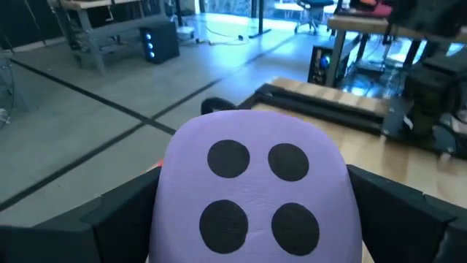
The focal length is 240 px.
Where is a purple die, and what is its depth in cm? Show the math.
Location: (255, 204)
Edges: (158, 186), (351, 186)
Apparent size = 351 - 158 = 193 px
Actual size ≈ 7.4 cm
Depth = focal length · actual size / apparent size = 240 · 7.4 / 193 = 9.2 cm
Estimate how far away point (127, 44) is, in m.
3.533
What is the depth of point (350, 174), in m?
0.098
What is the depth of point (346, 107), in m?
0.581
